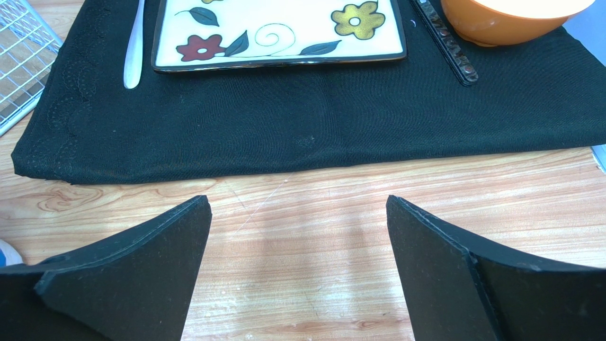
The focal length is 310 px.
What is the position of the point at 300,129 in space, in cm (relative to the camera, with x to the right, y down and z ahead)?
(0.1, -3.0, 23.2)

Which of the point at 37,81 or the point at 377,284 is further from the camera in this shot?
the point at 37,81

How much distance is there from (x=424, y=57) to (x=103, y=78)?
275mm

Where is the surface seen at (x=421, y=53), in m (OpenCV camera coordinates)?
(0.108, -0.103, 0.270)

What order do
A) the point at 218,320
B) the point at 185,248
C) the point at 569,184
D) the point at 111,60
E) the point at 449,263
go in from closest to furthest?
the point at 449,263, the point at 185,248, the point at 218,320, the point at 569,184, the point at 111,60

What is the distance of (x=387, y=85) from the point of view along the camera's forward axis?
9.90 inches

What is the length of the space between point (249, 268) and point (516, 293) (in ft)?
0.54

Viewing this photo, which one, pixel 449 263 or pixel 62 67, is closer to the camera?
pixel 449 263

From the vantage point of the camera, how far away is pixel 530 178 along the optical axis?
0.23 metres

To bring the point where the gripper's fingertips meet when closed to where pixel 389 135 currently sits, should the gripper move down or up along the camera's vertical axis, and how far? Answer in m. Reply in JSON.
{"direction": "up", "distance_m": 0.043}

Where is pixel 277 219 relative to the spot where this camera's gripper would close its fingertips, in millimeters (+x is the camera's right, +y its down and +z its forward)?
(-15, 18, 66)

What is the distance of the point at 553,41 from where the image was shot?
0.27 m

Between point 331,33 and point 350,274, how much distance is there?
203 mm

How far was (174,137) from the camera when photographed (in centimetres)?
22.9

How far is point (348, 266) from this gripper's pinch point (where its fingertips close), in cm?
7.7

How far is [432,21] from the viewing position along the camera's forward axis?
11.09 inches

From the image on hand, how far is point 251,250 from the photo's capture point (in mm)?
206

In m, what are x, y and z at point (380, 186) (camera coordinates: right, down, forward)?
(0.060, 0.012, 0.225)

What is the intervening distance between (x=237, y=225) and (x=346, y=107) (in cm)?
12.2

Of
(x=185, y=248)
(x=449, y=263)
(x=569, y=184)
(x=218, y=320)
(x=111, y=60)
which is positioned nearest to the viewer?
(x=449, y=263)

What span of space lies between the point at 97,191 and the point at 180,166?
6.8 centimetres

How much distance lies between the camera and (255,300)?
19.3cm

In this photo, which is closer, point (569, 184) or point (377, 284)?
point (377, 284)

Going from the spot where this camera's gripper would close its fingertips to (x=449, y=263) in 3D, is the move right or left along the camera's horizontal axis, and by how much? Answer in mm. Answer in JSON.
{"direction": "right", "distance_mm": 44}

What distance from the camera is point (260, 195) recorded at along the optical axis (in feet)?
0.73

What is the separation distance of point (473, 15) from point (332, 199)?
0.18 metres

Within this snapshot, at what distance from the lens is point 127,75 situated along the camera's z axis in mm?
257
